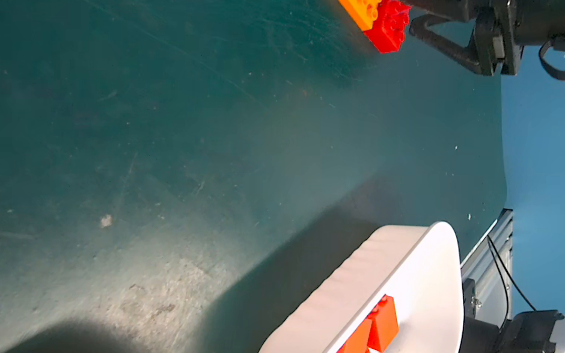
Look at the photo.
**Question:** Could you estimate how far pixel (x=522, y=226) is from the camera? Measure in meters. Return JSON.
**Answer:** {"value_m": 0.699}

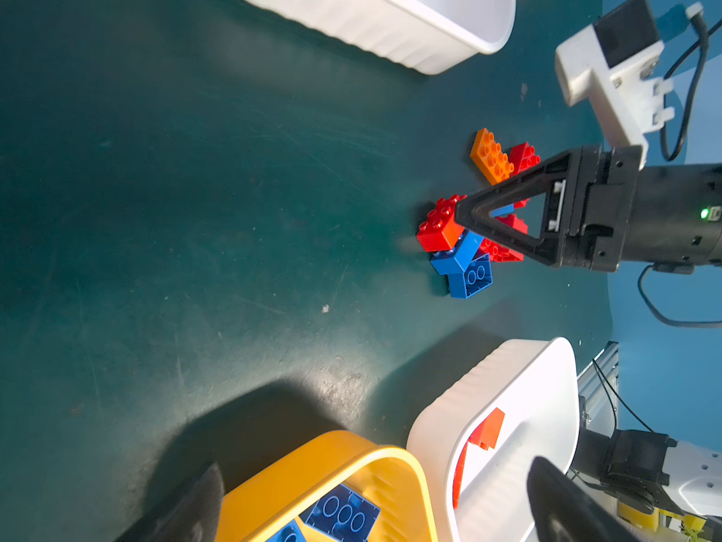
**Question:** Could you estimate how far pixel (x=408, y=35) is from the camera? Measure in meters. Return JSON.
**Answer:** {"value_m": 0.216}

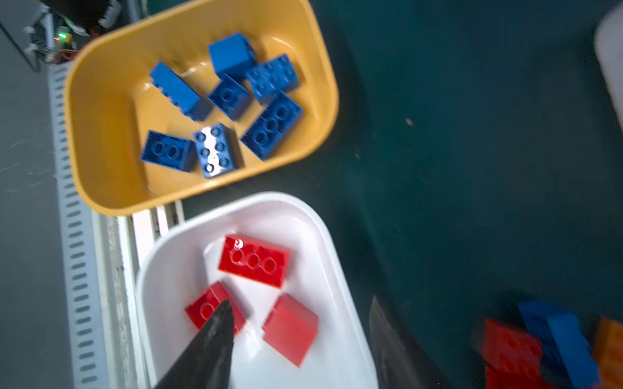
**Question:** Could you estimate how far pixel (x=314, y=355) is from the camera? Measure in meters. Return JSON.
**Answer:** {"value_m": 0.250}

